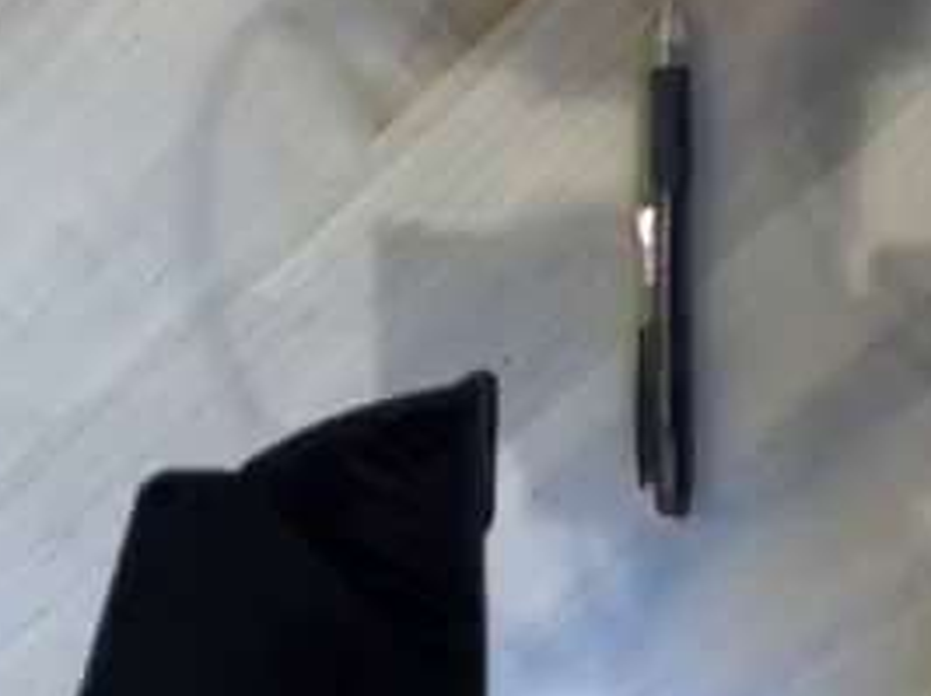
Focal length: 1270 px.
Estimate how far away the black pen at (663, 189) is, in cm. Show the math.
Physical size ≈ 14.2 cm
Edge pixels: (663, 8), (663, 512)
Size in the image = 512 - 8 = 504 px
Depth = focal length · physical size / size in the image = 1270 · 14.2 / 504 = 35.8 cm
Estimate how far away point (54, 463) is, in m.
0.385
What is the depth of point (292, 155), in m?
0.365
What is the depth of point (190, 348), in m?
0.376
